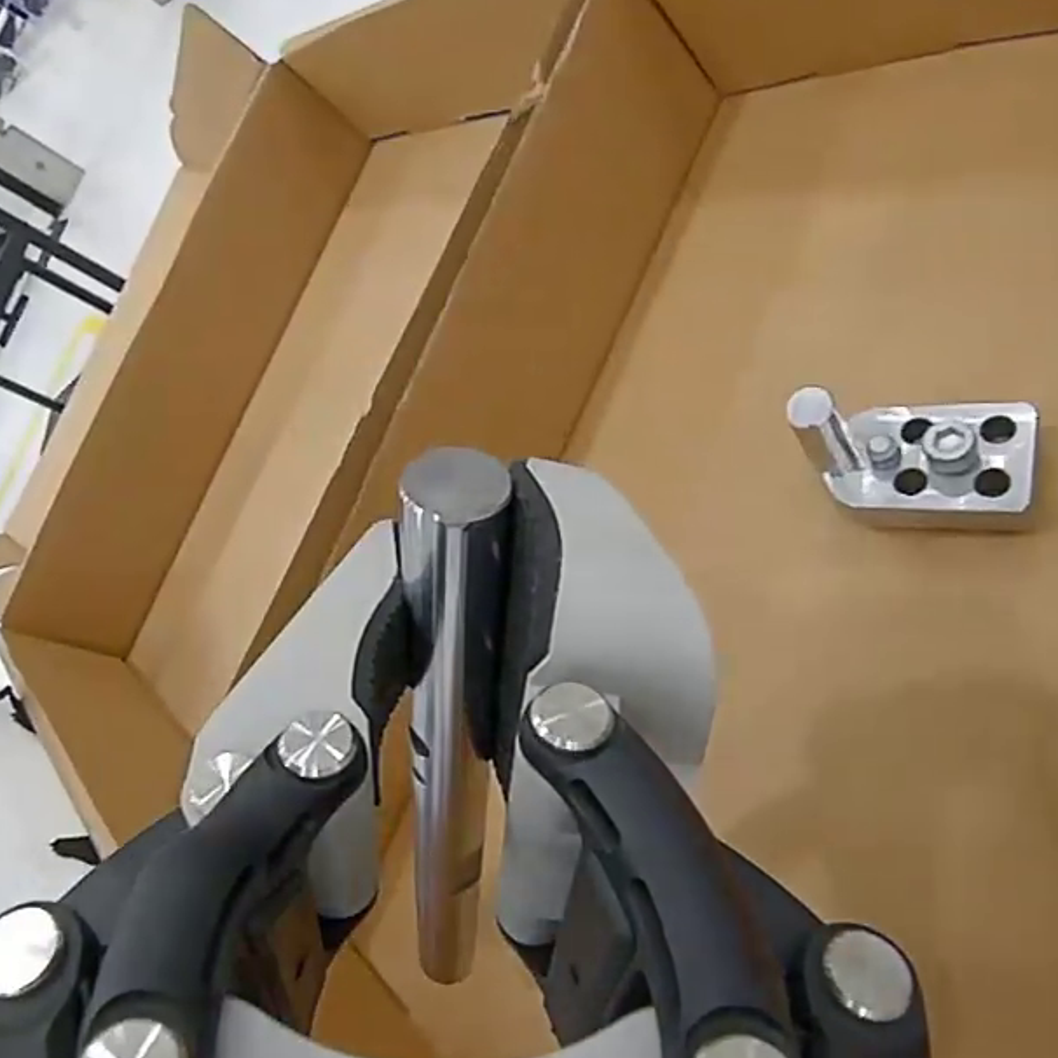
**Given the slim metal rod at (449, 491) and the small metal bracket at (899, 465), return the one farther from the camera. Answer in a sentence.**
My answer is the small metal bracket.

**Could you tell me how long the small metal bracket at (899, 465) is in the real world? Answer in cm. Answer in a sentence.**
It measures roughly 4.5 cm.

